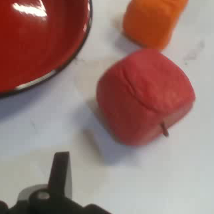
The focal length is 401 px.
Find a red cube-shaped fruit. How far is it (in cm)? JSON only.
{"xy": [146, 96], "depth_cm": 29.5}
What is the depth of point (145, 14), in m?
0.381
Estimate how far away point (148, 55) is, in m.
0.320
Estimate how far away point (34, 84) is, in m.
0.296
